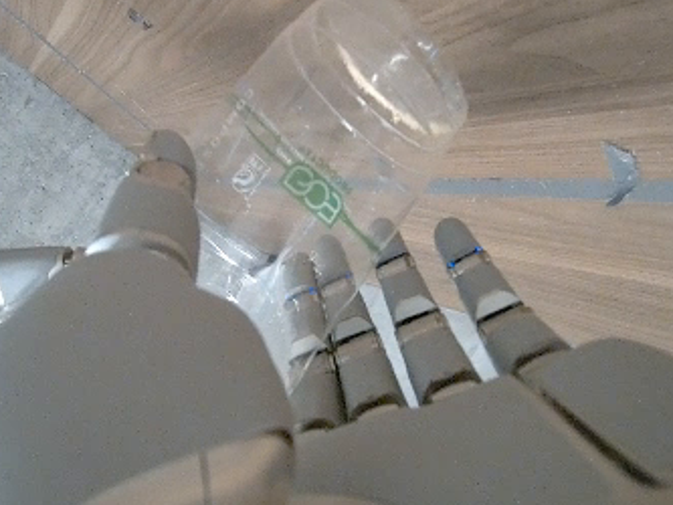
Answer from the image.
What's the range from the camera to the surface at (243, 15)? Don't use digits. Twelve inches
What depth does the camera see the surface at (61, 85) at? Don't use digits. Twenty-seven inches
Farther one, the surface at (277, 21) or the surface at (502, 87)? The surface at (277, 21)
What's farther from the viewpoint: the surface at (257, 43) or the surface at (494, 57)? The surface at (257, 43)
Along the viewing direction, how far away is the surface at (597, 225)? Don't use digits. Twelve inches
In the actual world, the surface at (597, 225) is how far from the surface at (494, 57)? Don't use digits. Five inches
